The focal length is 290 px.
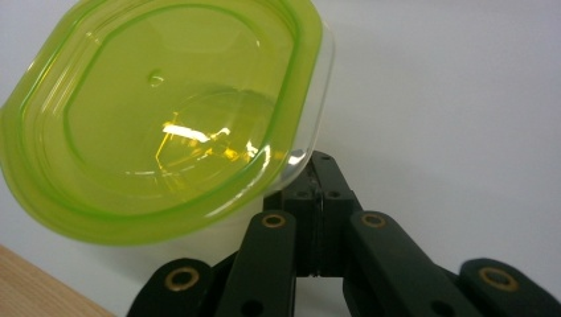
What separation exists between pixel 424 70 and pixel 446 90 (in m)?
0.016

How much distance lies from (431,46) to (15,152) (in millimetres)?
237

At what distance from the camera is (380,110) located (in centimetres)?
15.4

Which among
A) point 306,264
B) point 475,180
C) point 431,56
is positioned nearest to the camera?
point 306,264

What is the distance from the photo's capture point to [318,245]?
0.078m

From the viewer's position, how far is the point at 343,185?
0.084m

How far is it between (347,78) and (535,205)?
10.7 cm

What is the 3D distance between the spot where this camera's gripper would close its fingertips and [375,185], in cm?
4.9

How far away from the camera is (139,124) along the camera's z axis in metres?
0.157

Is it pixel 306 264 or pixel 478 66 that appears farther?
pixel 478 66

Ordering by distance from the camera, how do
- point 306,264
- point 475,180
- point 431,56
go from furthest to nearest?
1. point 431,56
2. point 475,180
3. point 306,264

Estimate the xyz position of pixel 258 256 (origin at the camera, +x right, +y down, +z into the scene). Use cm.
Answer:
(-0.4, 2.0, 5.9)

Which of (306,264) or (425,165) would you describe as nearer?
(306,264)

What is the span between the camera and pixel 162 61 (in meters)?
0.169

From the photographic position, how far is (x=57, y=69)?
0.582ft

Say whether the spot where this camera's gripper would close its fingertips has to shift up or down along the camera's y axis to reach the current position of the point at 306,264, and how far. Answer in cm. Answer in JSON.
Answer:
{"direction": "down", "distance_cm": 2.2}

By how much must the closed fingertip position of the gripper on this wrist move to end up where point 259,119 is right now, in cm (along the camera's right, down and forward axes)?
(-1.8, -2.5, 2.3)

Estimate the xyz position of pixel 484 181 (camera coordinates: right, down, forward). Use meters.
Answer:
(0.097, 0.011, 0.135)

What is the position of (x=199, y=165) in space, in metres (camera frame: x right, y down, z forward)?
(-0.037, 0.003, 0.131)

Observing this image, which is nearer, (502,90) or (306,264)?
(306,264)

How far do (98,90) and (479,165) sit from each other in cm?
21.2

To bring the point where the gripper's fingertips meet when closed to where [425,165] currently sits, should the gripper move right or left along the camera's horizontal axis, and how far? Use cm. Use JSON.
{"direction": "right", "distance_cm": 6.3}

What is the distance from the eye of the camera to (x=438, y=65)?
15.9 centimetres

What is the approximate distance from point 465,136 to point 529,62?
0.057 m

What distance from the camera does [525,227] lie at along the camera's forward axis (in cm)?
12.5

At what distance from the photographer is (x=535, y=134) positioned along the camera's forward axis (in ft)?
0.456

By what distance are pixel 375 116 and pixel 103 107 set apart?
15.4 cm
